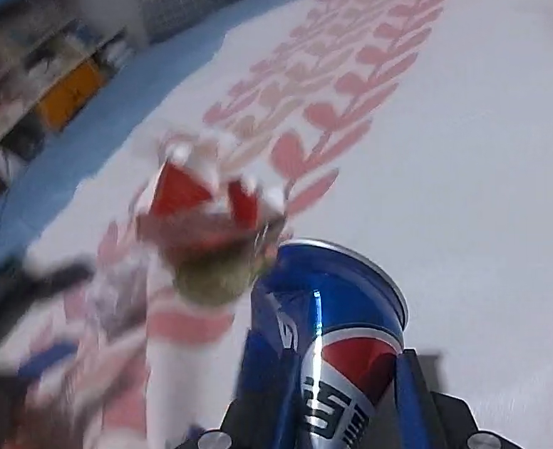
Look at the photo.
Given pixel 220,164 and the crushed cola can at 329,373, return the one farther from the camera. pixel 220,164
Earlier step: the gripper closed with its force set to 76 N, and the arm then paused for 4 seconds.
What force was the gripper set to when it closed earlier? The gripper's force was set to 76 N.
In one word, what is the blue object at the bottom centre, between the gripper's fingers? Can
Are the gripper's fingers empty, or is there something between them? There is something between the gripper's fingers.
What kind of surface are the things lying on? A white cloth with leaf patterns
